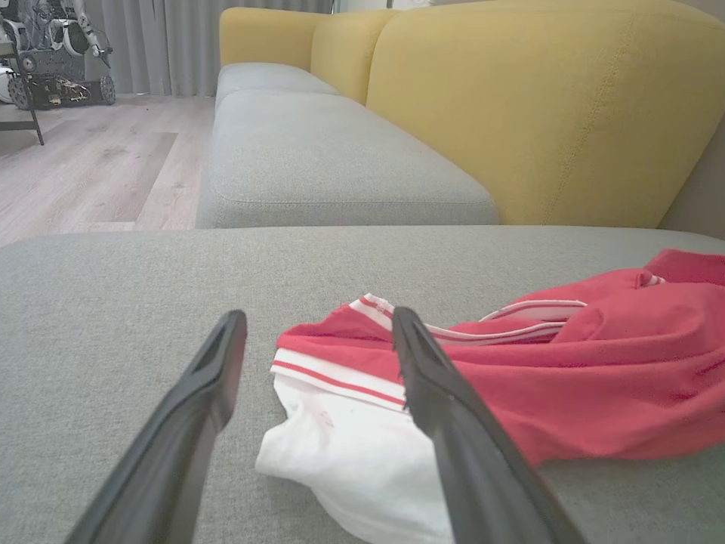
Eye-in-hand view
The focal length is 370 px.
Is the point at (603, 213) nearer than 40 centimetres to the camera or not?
nope
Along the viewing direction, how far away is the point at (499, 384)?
20.4 centimetres
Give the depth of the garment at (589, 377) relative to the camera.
20.4 centimetres
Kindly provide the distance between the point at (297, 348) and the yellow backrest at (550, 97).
68.8 centimetres
